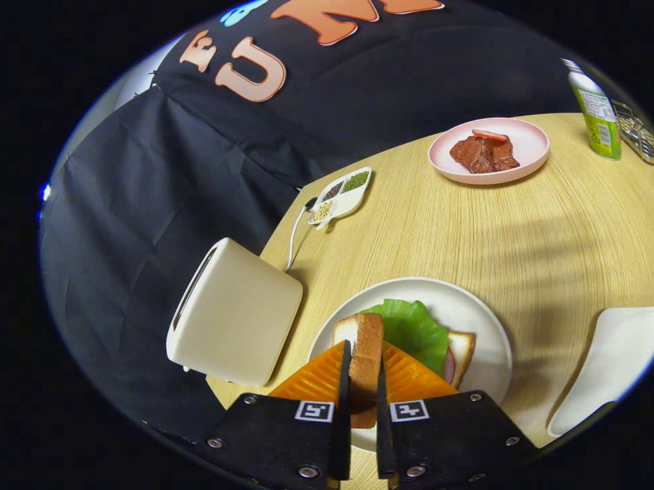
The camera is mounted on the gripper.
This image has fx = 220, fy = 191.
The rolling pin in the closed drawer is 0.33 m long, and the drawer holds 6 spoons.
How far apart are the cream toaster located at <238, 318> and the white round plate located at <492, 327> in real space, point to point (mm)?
281 mm
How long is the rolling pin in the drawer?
0.33 m
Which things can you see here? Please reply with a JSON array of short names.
["toaster", "divided dish", "pink plate with brown food", "green and white bottle", "wire object", "round plate", "lettuce", "bread", "gripper", "wooden table", "dark cloth", "letter decorations"]
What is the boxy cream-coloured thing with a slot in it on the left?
It is a toaster.
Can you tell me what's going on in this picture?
A gripper with orange fingers holds a slice of bread over a plate with lettuce and more bread, on a wooden table with a toaster and other food items.
